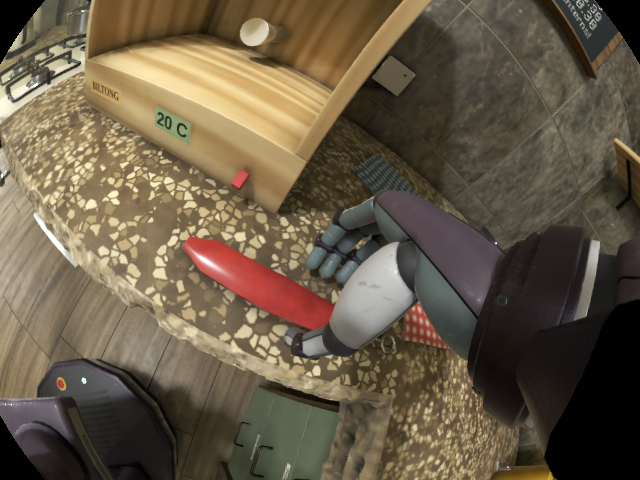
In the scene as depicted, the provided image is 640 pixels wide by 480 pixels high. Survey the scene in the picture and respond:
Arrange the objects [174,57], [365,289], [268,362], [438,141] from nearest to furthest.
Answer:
[365,289] < [268,362] < [174,57] < [438,141]

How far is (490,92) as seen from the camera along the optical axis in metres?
0.360

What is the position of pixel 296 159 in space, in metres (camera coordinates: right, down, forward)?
(-0.021, -0.073, 0.191)

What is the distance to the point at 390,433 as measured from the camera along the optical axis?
173 mm

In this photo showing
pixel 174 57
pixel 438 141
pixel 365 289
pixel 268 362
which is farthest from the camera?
pixel 438 141

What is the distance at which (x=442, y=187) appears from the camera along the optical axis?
24.48 inches

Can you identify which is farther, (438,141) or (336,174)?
(438,141)

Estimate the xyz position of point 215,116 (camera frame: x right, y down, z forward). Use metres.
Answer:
(-0.100, -0.118, 0.171)

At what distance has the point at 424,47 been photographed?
0.345 meters

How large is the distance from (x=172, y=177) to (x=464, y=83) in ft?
2.144

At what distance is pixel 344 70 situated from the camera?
331 millimetres

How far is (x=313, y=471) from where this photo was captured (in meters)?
0.243

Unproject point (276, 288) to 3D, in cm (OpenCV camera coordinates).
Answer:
(-3.8, 4.2, 18.7)

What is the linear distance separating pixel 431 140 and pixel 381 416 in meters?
0.641

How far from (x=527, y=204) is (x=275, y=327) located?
88.9cm

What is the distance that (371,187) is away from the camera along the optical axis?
389 mm

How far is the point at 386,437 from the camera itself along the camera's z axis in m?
0.169

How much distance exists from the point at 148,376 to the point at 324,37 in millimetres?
1266

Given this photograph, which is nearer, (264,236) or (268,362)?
(268,362)

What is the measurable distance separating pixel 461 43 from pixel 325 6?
0.345 metres

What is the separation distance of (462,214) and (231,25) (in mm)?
874

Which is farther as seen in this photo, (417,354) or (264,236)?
(417,354)

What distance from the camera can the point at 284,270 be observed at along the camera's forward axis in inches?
8.77
